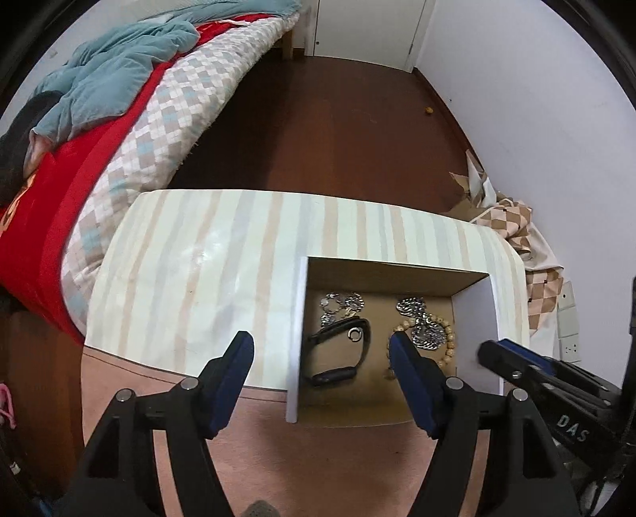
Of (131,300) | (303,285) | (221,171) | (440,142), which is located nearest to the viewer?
(303,285)

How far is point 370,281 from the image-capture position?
21.7 centimetres

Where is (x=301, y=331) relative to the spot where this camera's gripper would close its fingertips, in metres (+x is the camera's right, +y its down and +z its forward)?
(-0.012, 0.006, 0.027)

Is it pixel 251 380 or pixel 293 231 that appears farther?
pixel 293 231

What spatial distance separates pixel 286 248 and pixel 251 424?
0.183m

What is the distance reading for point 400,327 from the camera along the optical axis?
0.229 metres

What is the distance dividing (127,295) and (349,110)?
130.2 centimetres

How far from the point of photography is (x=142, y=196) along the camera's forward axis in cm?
27.1

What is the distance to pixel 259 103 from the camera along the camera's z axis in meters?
1.058

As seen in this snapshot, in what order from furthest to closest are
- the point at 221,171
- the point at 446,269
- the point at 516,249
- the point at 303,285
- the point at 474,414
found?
the point at 221,171
the point at 516,249
the point at 446,269
the point at 303,285
the point at 474,414

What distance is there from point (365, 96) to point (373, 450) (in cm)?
160.8

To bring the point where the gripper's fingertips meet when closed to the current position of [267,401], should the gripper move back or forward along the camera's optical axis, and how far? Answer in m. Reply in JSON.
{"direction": "forward", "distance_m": 0.067}

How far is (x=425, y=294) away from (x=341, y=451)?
183 mm

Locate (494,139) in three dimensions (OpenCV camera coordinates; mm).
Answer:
(825, -615, 807)

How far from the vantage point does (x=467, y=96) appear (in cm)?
93.3

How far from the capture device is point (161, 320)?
8.35 inches

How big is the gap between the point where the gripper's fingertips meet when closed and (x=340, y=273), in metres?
0.082

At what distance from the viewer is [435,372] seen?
8.4 cm

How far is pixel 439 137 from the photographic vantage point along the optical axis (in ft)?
3.640

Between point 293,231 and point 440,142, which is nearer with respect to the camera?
point 293,231

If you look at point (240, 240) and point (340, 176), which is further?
point (340, 176)

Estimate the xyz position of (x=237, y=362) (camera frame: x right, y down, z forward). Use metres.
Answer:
(-0.034, 0.039, 0.092)

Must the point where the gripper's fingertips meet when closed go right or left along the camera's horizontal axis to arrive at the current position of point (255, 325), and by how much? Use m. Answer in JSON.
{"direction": "left", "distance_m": 0.061}

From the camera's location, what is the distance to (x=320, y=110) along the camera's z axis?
107.1cm

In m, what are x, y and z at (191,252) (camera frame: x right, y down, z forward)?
(-0.142, -0.019, 0.244)

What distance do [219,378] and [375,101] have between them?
5.110 ft

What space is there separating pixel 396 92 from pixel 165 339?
1793 mm
